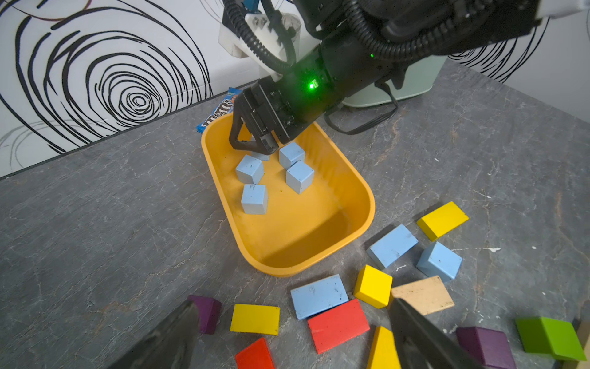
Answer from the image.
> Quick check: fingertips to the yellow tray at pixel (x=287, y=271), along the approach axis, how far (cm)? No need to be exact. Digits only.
8
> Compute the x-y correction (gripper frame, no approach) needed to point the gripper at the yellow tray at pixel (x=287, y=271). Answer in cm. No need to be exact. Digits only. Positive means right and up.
[-1, -7]
